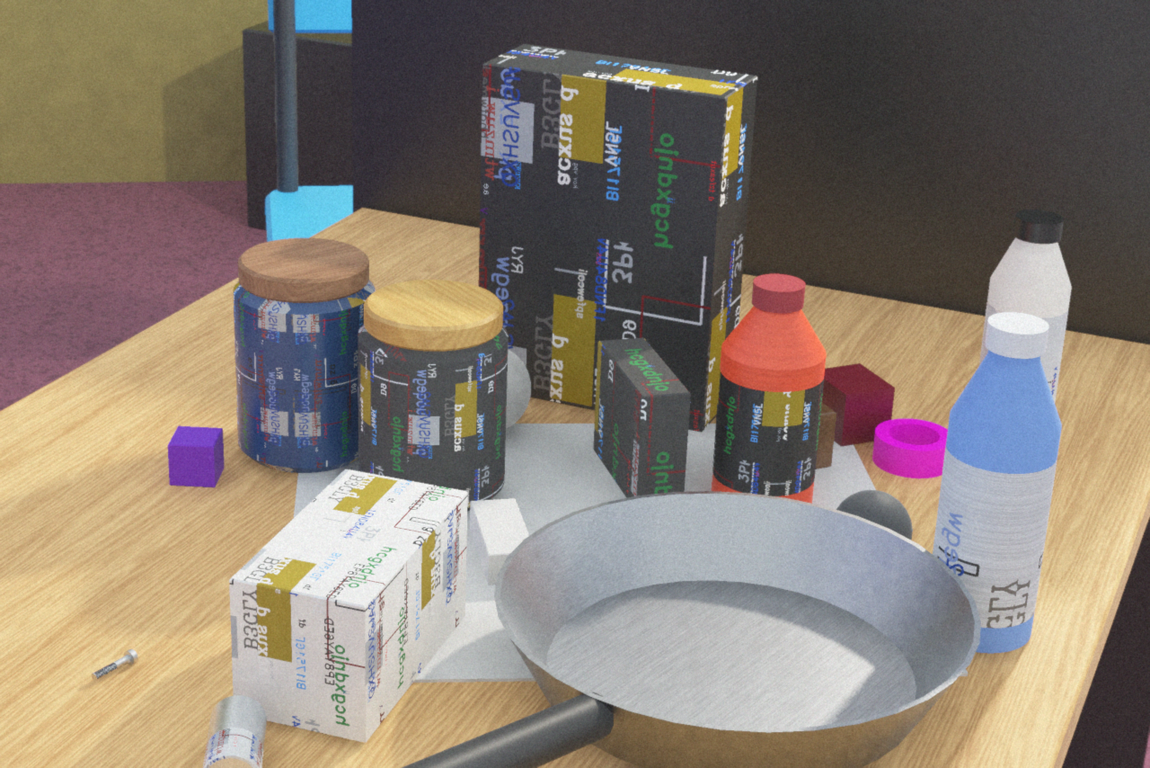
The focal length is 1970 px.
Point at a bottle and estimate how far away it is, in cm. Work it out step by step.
Location: (1001, 480)
Opposite edges: (943, 474), (1052, 490)
Size in pixels = √((1052 − 943)² + (490 − 474)²) = 110 px
Physical size ≈ 5.5 cm
Distance from the camera = focal length × physical size / size in pixels = 1970 × 5.5 / 110 = 98.5 cm
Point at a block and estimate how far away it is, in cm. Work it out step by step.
Location: (496, 532)
Opposite edges: (475, 545), (526, 528)
Size in pixels = √((526 − 475)² + (545 − 528)²) = 54 px
Physical size ≈ 3.0 cm
Distance from the camera = focal length × physical size / size in pixels = 1970 × 3.0 / 54 = 109.4 cm
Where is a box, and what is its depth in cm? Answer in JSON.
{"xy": [349, 602], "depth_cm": 90.3}
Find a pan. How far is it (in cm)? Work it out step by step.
Location: (724, 636)
Opposite edges: (505, 629), (979, 629)
Size in pixels = 979 − 505 = 474 px
Physical size ≈ 23.1 cm
Distance from the camera = focal length × physical size / size in pixels = 1970 × 23.1 / 474 = 96.0 cm
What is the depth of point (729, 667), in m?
0.997
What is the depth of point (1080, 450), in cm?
127.3
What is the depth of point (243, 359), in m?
1.177
